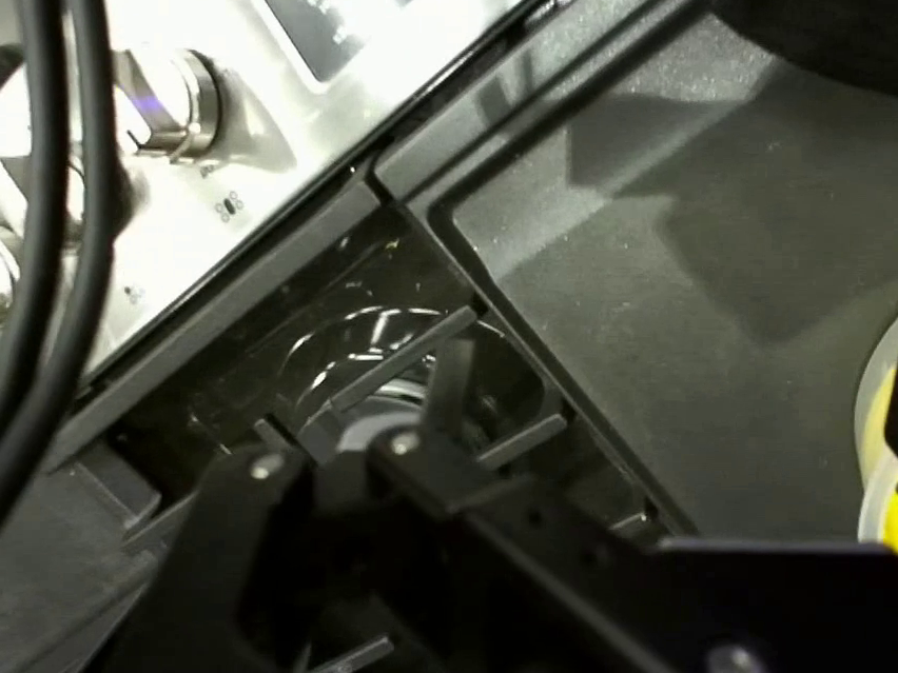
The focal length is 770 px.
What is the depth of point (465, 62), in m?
0.290
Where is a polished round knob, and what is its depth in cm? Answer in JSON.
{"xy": [163, 79], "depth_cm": 31.4}
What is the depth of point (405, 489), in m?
0.104
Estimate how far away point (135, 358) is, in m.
0.378
